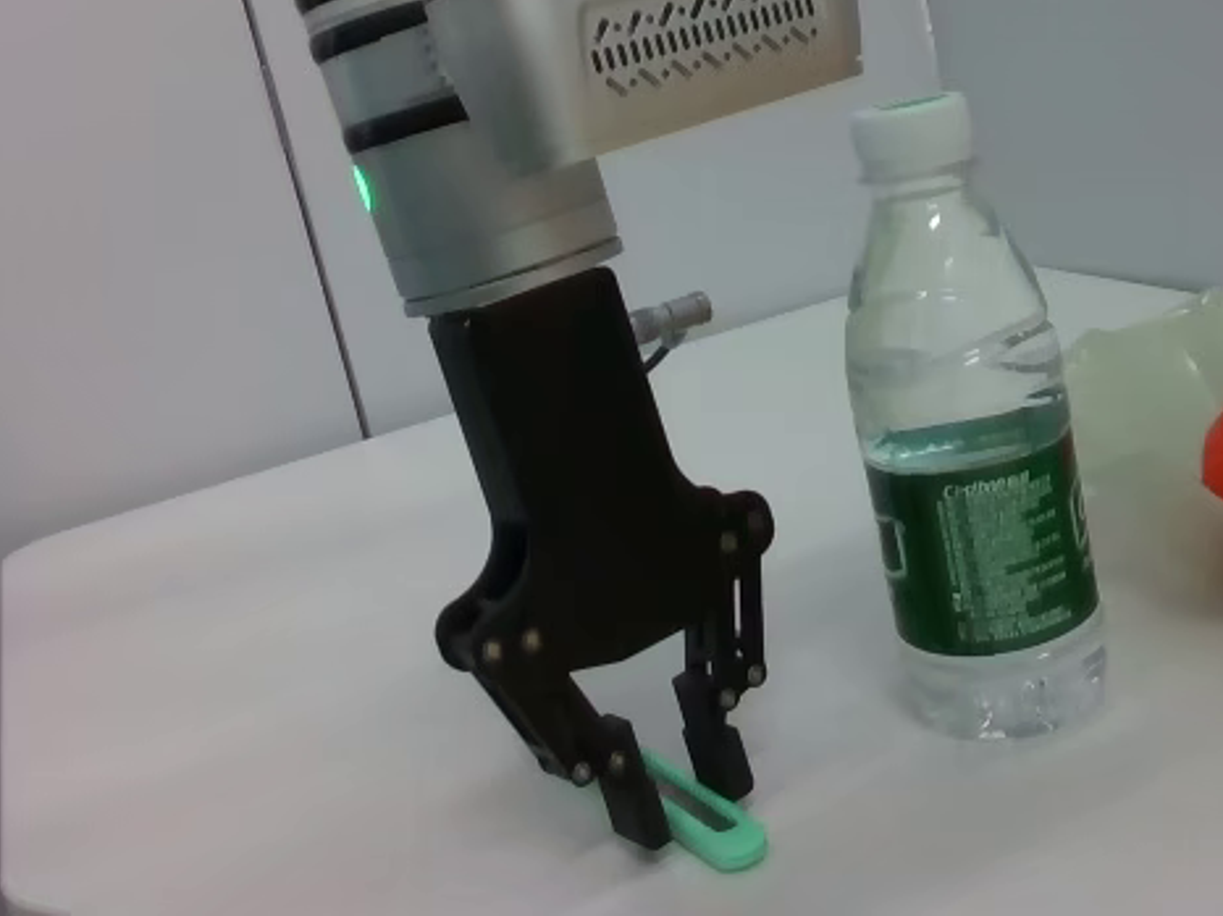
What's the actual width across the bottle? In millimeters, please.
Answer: 57 millimetres
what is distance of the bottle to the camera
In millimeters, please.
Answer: 416 millimetres
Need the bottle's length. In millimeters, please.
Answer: 176 millimetres
